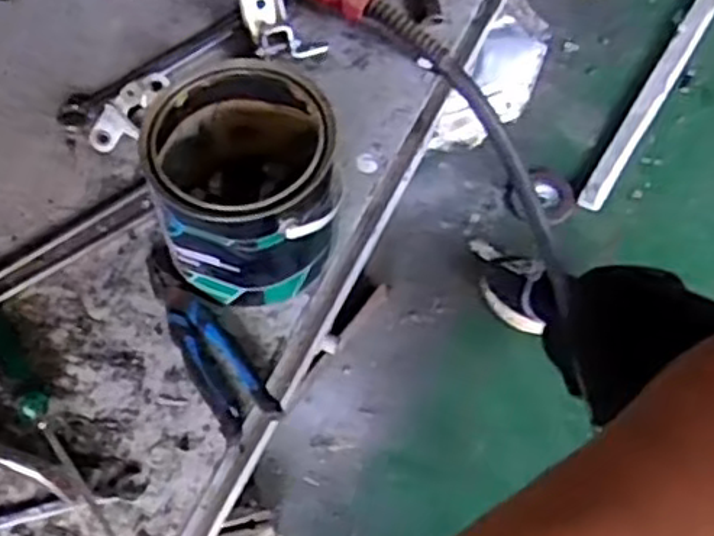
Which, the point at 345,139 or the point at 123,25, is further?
the point at 123,25

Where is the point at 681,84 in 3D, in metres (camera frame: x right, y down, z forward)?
(0.542, -0.309, 1.594)

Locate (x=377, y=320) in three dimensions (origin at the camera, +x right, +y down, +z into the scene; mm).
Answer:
(27, 81, 1340)

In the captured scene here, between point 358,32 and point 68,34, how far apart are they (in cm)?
32.5

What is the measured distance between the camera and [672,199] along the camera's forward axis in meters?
1.48

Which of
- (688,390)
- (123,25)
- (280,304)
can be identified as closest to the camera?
(688,390)

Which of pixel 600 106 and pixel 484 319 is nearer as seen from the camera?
pixel 484 319

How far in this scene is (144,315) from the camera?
0.78 meters

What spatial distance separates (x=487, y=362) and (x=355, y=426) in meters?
0.22

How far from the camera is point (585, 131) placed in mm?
1546

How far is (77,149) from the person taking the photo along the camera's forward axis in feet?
2.88

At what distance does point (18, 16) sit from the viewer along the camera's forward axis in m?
0.97

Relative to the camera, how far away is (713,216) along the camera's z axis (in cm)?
146.3

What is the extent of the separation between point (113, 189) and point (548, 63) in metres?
0.98

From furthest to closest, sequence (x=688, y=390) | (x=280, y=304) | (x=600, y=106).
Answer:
(x=600, y=106) > (x=280, y=304) > (x=688, y=390)

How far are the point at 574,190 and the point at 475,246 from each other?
0.648 feet

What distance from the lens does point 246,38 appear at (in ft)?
3.08

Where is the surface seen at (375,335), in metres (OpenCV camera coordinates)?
(0.025, 0.102, 1.331)

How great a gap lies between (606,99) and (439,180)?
0.33 meters

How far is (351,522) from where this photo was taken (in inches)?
48.63

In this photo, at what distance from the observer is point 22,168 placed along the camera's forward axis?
86.5 cm

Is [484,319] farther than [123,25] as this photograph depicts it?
Yes

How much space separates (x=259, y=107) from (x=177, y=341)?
22.2cm
